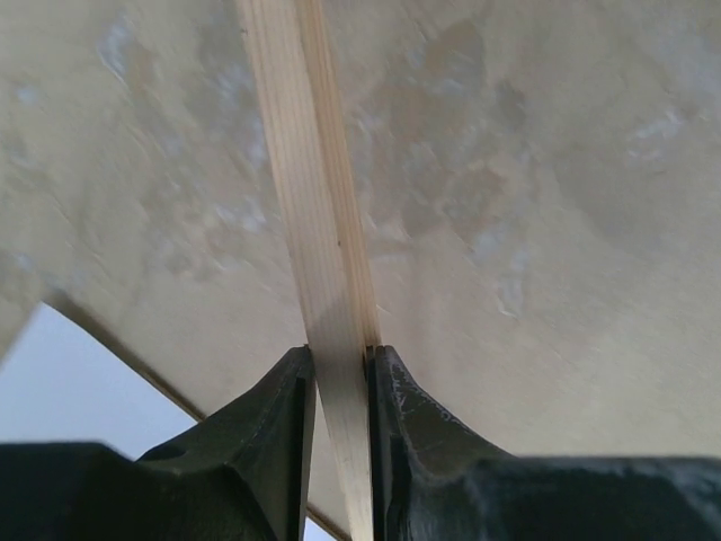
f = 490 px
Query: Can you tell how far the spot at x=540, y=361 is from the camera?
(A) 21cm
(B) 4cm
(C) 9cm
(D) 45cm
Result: (A)
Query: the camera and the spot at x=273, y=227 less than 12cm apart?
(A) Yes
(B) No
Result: (B)
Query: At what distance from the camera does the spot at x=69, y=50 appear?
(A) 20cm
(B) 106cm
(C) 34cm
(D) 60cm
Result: (A)
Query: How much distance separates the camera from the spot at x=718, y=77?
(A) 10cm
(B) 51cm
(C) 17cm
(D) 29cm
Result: (C)
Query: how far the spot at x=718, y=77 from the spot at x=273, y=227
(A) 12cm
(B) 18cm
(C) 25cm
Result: (B)
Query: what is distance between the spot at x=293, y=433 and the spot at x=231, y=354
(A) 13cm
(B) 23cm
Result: (A)
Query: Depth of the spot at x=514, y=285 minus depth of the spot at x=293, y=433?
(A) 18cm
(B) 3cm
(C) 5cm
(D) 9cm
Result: (D)
